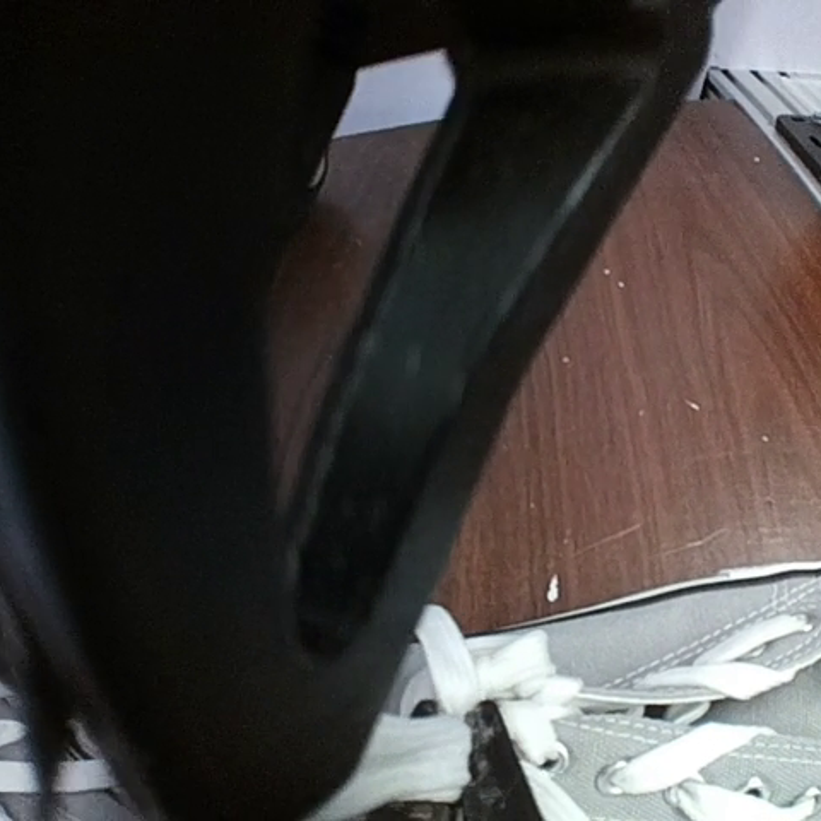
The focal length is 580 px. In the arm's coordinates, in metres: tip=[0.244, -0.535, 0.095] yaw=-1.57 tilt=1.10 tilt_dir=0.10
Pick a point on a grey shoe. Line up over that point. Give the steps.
Grey shoe: at (797, 691)
Going straight down, the gripper lands at: (455, 725)
Offset right in the picture ≈ 0.078 m
Offset up in the picture ≈ 0.005 m
Picture right, in the arm's axes = (cos(yaw), sin(yaw)) = (cos(-1.57), sin(-1.57)) = (0.001, -1.000)
Picture up, in the arm's axes = (-sin(yaw), cos(yaw)) = (1.000, 0.001)
Move = offset right × picture right + offset up × picture up = 0.078 × (0.001, -1.000) + 0.005 × (1.000, 0.001) = (0.005, -0.078) m
Goal = tip + move = (0.244, -0.535) + (0.005, -0.078) = (0.249, -0.613) m
Distance to move = √(0.005² + (-0.078)²) = 0.078 m
Lined up to begin with (within 0.02 m)? 0.078 ≥ 0.02, so no
